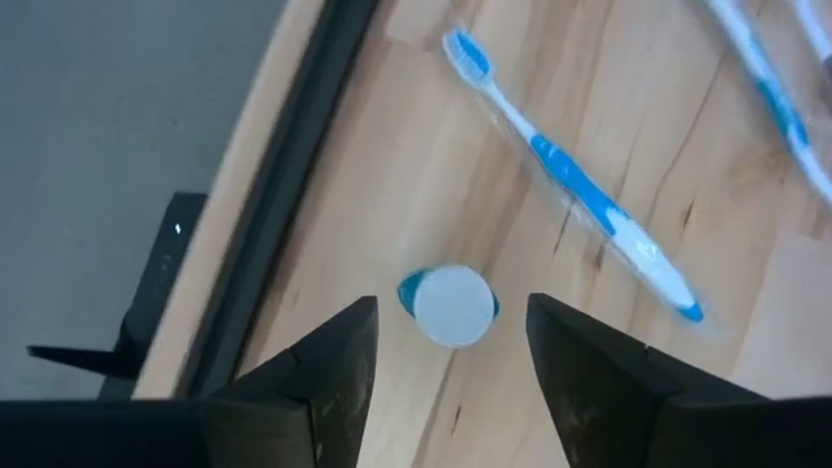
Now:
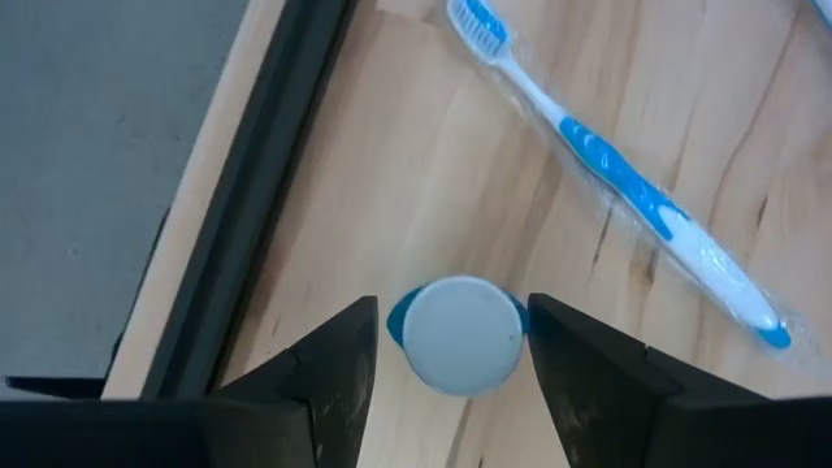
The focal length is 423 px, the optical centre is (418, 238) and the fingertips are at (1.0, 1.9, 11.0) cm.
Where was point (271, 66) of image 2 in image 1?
[300, 81]
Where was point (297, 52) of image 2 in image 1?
[320, 72]
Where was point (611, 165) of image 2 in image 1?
[570, 175]
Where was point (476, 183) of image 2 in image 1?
[462, 186]
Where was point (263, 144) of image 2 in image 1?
[291, 149]
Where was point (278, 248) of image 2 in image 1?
[299, 233]
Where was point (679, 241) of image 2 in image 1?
[621, 236]
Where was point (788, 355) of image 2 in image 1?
[700, 327]
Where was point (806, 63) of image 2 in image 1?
[730, 95]
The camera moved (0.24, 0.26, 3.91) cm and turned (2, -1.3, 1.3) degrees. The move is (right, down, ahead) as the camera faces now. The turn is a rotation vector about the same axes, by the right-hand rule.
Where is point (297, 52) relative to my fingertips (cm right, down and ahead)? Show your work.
Match in image 1: (320, 72)
Lens distortion: small
Corrected for the turn = (320, 72) rotated by (-2, 1.3, -1.3) degrees = (328, 92)
Parallax in y = 92 − 52 = 40 px
Pixels from centre = 92 − 238 = -146 px
Depth = (focal length × move down − pixels from centre × move ahead) / parallax = (423 × 0.26 − (-146) × 3.91) / 40 = (109.98 − (-570.86)) / 40 = 680.84 / 40 = 17.0 cm
Right of the camera = (x − centre x) × depth / focal length = (297 − 418) × 17.0 / 423 = -4.9 cm
Down from the camera = (y − centre y) × depth / focal length = (52 − 238) × 17.0 / 423 = -7.5 cm
From the fingertips = (right, down, depth) − fingertips = (-4.9, -7.5, 17.0) − (1.0, 1.9, 11.0) = (-5.9, -9.4, 6.0) cm
Is that point where the fingertips would close? no
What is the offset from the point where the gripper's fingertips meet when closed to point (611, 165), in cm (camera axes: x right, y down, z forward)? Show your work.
Match in image 1: (570, 175)
Lens distortion: small
Corrected for the turn = (570, 175) rotated by (-2, 1.3, -1.3) degrees = (579, 186)
Parallax in x = 579 − 611 = -32 px
Pixels from centre = 579 − 418 = 161 px
Depth = (focal length × move right − pixels from centre × move ahead) / parallax = (423 × 0.24 − 161 × 3.91) / (-32) = (101.52 − 629.51) / (-32) = -527.99 / (-32) = 16.5 cm
Right of the camera = (x − centre x) × depth / focal length = (611 − 418) × 16.5 / 423 = 7.5 cm
Down from the camera = (y − centre y) × depth / focal length = (165 − 238) × 16.5 / 423 = -2.8 cm
From the fingertips = (right, down, depth) − fingertips = (7.5, -2.8, 16.5) − (1.0, 1.9, 11.0) = (6.5, -4.7, 5.5) cm
Is that point where the fingertips would close? no
